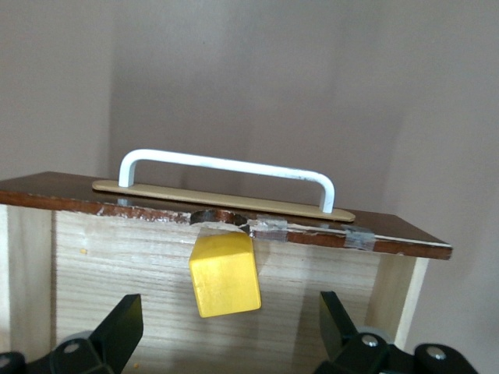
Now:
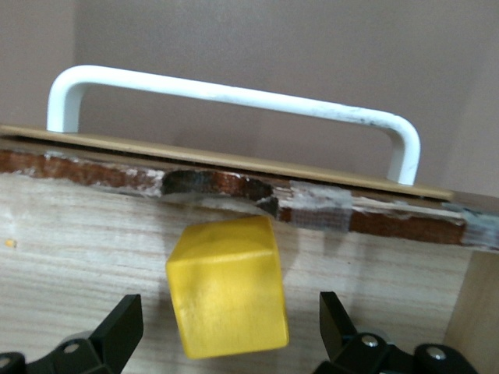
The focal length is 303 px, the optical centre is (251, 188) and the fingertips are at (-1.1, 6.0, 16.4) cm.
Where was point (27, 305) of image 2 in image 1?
[92, 291]
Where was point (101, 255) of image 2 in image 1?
[142, 258]
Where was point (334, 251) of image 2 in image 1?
[292, 252]
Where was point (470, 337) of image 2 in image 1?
[378, 305]
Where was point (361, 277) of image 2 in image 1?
[311, 269]
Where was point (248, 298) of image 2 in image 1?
[236, 280]
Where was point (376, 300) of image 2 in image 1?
[321, 284]
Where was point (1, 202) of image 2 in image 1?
[78, 225]
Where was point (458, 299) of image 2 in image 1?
[374, 282]
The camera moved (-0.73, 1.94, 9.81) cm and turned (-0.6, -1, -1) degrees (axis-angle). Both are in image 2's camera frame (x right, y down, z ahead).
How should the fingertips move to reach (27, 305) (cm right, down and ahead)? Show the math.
In image 1: (92, 291)
Lens distortion: small
With the camera's turn undone = (92, 291) rotated by (0.6, 1, 1) degrees = (97, 284)
Disparity in x = 97 - 27 = 70 px
Pixels from centre = 97 - 251 = -154 px
Depth = (focal length * move right - pixels from centre * move ahead) / disparity = (303 * (-0.73) - (-154) * 9.81) / 70 = (-221.19 - (-1510.74)) / 70 = 1289.55 / 70 = 18.4 cm
Right of the camera: about -13.8 cm
Down from the camera: about 7.2 cm
From the fingertips = (right, down, depth) - fingertips = (-13.8, 7.2, 18.4) - (-1.1, 6.0, 16.4) = (-12.7, 1.2, 2.0) cm
Between the fingers? no
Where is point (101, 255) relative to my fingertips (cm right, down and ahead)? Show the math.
In image 1: (142, 258)
Lens distortion: small
With the camera's turn undone = (142, 258) rotated by (0.6, 1, 1) degrees = (147, 252)
Disparity in x = 147 - 101 = 46 px
Pixels from centre = 147 - 251 = -104 px
Depth = (focal length * move right - pixels from centre * move ahead) / disparity = (303 * (-0.73) - (-104) * 9.81) / 46 = (-221.19 - (-1020.24)) / 46 = 799.05 / 46 = 17.4 cm
Right of the camera = (x - centre x) * depth / focal length = (101 - 251) * 17.4 / 303 = -8.6 cm
Down from the camera = (y - centre y) * depth / focal length = (255 - 188) * 17.4 / 303 = 3.8 cm
From the fingertips = (right, down, depth) - fingertips = (-8.6, 3.8, 17.4) - (-1.1, 6.0, 16.4) = (-7.5, -2.2, 1.0) cm
Between the fingers? no
